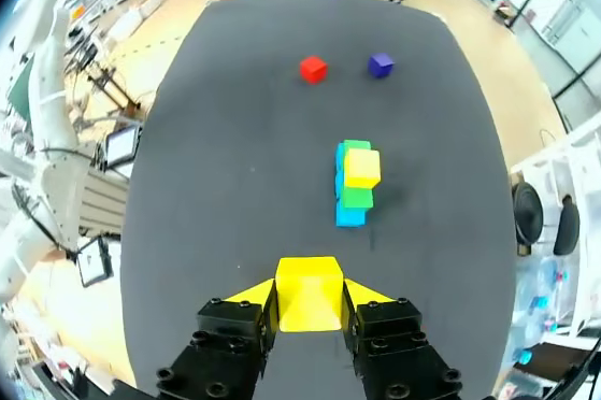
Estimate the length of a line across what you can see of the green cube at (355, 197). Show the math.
True size ≈ 3.3 cm
Endpoints: (341, 197), (372, 199)
Size in the image = √((372 - 341)² + (199 - 197)²) = 31 px
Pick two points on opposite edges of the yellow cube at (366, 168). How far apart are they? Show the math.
True size ≈ 3.4 cm
Endpoints: (344, 168), (380, 168)
Size in the image = 380 - 344 = 36 px
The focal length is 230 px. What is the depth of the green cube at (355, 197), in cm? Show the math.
Depth = focal length · true size / size in the image = 230 · 3.3 / 31 = 24.5 cm
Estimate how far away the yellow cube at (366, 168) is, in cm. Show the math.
Depth = focal length · true size / size in the image = 230 · 3.4 / 36 = 21.7 cm
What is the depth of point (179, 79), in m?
0.332
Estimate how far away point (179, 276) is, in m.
0.258
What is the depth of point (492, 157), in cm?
32.6
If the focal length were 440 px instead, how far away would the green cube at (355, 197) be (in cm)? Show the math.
Depth = focal length · true size / size in the image = 440 · 3.3 / 31 = 46.8 cm
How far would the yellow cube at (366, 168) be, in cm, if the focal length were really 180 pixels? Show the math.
Depth = focal length · true size / size in the image = 180 · 3.4 / 36 = 17.0 cm
